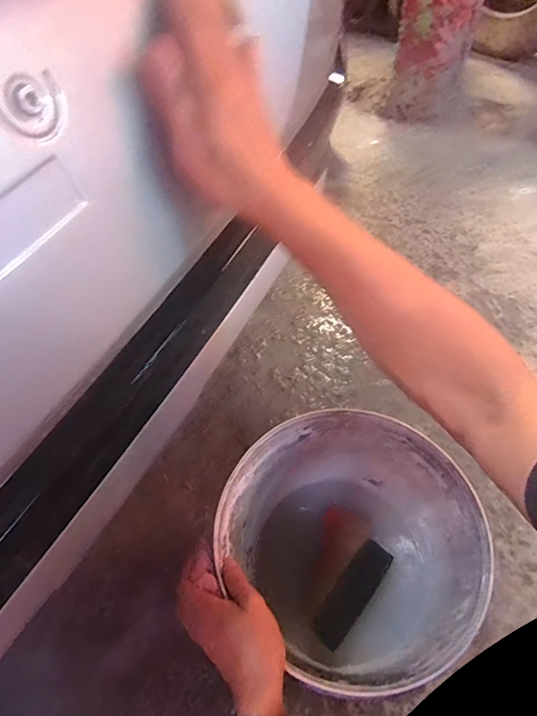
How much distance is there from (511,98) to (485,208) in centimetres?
49.1

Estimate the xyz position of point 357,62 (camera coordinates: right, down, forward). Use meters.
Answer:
(0.316, -1.045, 1.545)

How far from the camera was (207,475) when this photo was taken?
2.744 feet

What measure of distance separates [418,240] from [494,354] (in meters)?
0.912

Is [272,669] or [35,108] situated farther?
[272,669]

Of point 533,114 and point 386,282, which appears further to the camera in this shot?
point 533,114

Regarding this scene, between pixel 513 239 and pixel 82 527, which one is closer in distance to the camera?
pixel 82 527

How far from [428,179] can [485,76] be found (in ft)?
1.704

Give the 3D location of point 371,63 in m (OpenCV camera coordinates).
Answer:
(0.352, -1.012, 1.502)

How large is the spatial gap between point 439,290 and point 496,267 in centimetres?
88.0

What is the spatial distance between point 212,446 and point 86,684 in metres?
0.418

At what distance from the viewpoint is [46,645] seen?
710 millimetres

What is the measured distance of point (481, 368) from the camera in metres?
0.313

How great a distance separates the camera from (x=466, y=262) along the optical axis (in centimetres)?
109.5

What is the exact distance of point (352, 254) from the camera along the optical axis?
12.54 inches

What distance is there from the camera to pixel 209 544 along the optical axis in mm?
487

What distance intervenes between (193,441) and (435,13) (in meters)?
1.305

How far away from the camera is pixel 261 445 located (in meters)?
0.560

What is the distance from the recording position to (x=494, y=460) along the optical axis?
1.024ft

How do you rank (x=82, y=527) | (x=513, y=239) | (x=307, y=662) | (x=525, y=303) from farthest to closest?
1. (x=513, y=239)
2. (x=525, y=303)
3. (x=307, y=662)
4. (x=82, y=527)

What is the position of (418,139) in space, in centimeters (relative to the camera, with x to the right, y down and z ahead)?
(47.8, -69.7, 139.2)

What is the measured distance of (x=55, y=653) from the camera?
0.699m

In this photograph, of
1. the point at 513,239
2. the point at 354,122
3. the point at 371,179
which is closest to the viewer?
the point at 513,239
